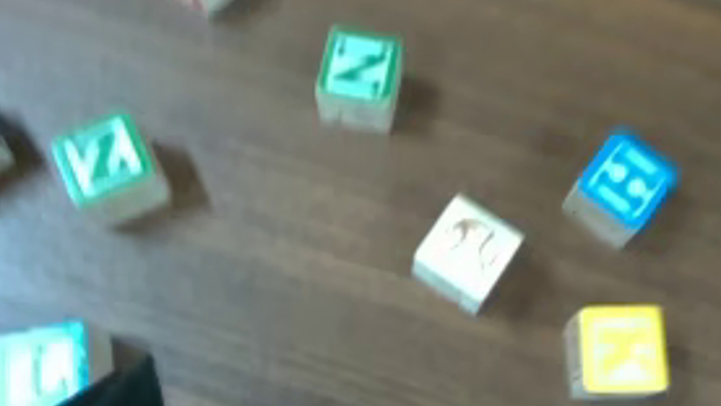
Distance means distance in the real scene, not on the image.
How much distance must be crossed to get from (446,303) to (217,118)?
12.4cm

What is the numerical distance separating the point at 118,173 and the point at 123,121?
21 mm

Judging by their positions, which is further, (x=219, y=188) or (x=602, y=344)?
(x=219, y=188)

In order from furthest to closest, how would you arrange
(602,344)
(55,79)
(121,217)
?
(55,79), (121,217), (602,344)

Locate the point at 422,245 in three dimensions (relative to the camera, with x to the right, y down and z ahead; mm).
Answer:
(24, 15, 317)

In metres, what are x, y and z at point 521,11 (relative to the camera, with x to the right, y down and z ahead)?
(0.075, -0.088, 0.379)

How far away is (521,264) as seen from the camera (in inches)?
13.53

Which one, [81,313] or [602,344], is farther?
[81,313]

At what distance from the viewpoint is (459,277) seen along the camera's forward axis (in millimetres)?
314

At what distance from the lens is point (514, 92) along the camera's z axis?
367 mm

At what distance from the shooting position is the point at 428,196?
354 millimetres

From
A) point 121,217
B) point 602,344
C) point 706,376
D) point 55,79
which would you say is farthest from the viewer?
point 55,79

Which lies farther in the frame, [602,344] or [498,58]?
[498,58]

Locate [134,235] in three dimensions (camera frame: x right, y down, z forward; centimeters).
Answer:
(-8.8, 1.2, 35.5)

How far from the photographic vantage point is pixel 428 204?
35.4 cm

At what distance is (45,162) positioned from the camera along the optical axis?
1.202 ft

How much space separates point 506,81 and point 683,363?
0.139 m

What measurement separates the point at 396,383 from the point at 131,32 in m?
0.190

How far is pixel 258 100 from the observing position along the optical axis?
371mm

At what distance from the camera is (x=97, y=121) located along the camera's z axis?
37.1 centimetres

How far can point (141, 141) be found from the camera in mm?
333

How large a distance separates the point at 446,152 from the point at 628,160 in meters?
0.078

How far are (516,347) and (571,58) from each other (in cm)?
13.1
